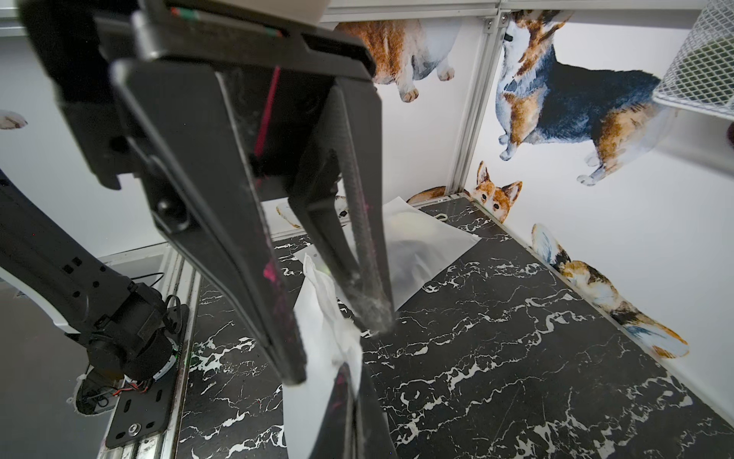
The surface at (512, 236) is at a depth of 61.9cm.
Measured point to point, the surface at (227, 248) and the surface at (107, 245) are 75.7cm apart.
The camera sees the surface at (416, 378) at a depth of 38.8cm.
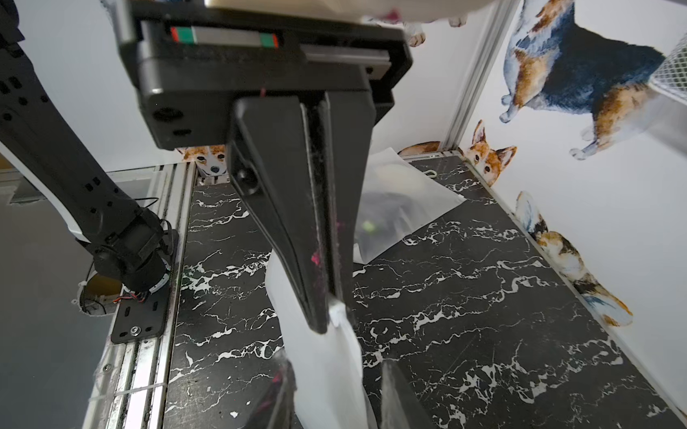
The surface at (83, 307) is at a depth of 40.9cm.
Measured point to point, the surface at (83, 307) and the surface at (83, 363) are 7.6cm apart.
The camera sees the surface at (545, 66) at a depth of 55.5cm.
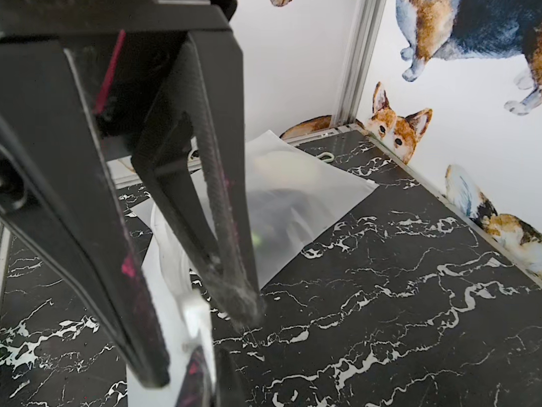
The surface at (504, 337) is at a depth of 47.8cm.
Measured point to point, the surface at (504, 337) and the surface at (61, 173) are 54.4cm apart.
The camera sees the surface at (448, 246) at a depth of 56.7cm.
